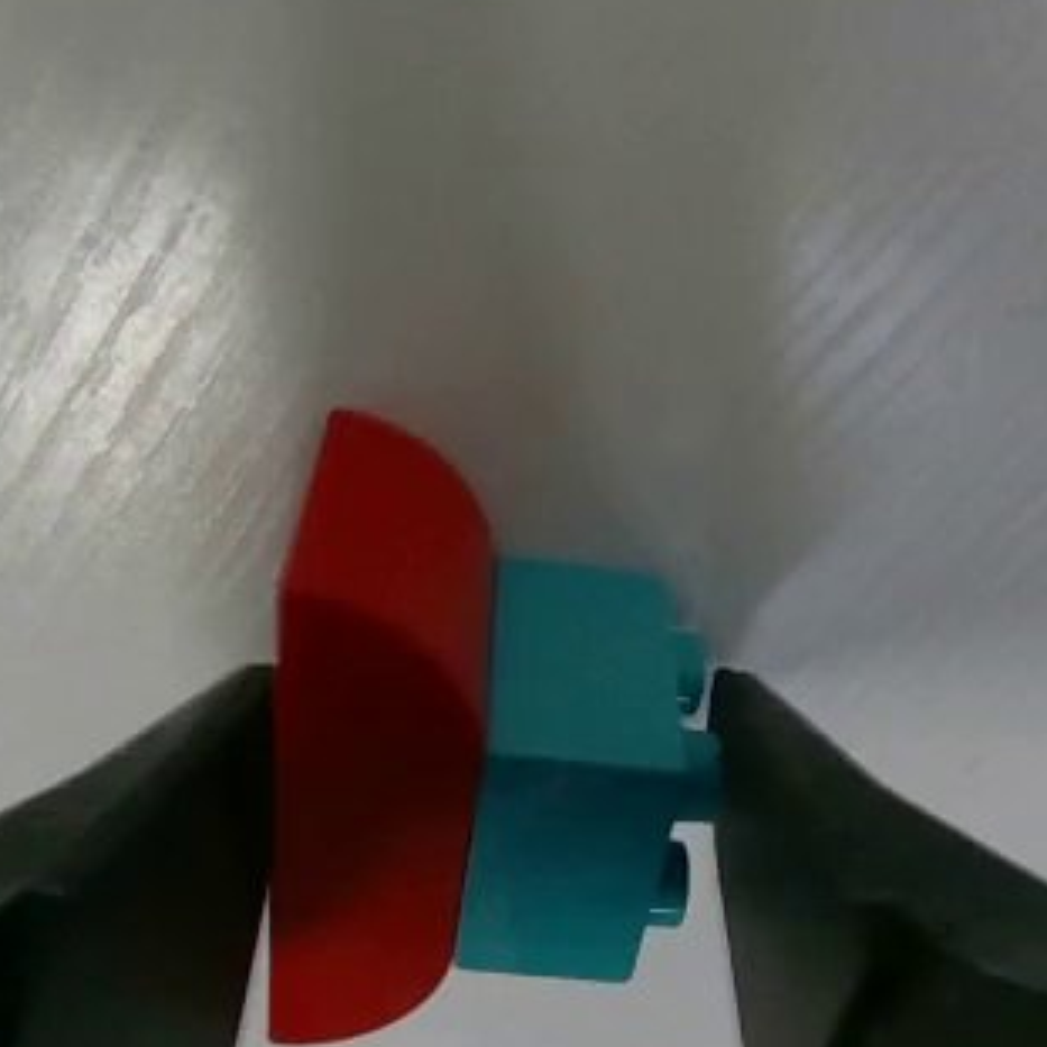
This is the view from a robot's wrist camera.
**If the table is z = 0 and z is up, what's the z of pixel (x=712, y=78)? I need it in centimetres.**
0.0 cm

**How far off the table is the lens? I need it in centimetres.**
12.0 cm

